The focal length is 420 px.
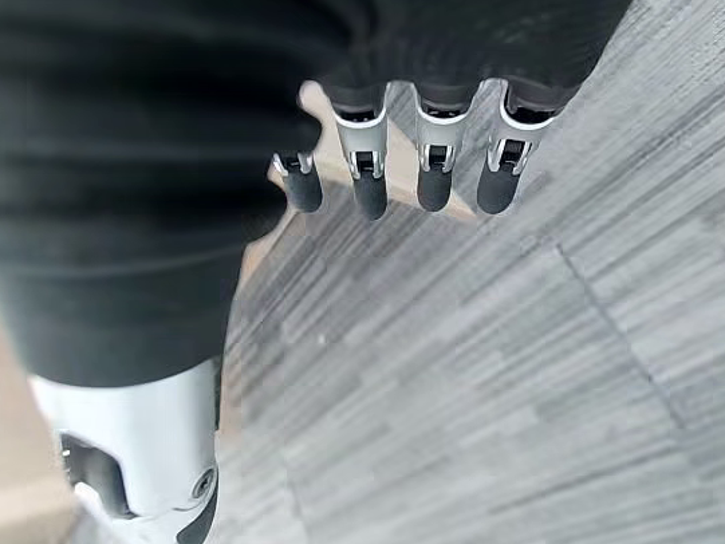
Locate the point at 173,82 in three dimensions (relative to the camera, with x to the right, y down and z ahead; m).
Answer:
(-0.020, -0.019, 0.044)

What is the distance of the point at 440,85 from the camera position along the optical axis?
9.3 centimetres

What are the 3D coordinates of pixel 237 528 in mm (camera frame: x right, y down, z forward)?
(-409, 842, 1322)

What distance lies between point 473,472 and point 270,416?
0.66 meters

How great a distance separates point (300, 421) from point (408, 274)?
1.730 feet

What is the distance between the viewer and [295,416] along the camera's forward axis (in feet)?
3.65

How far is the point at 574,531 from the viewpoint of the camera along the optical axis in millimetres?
617

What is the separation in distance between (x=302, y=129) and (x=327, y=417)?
1.03 m

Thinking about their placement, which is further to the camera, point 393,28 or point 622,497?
point 622,497

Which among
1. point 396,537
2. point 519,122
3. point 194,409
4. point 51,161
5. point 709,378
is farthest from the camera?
point 396,537

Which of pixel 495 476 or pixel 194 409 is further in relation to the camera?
pixel 495 476

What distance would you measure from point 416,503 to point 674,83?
2.634ft

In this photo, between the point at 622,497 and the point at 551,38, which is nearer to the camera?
the point at 551,38

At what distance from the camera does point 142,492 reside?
0.06m

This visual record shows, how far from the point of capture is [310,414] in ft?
3.50

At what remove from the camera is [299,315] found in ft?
3.64

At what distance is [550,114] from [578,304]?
0.58 metres

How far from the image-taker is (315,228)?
107.7cm

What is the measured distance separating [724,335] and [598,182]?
0.819 feet

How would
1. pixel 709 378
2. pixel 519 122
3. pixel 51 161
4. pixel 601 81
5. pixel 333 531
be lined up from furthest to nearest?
pixel 333 531 > pixel 601 81 > pixel 709 378 > pixel 519 122 > pixel 51 161

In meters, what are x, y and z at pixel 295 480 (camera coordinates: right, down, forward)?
(-0.182, 0.566, 1.106)

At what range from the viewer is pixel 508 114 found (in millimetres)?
125

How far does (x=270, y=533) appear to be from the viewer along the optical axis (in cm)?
118.8
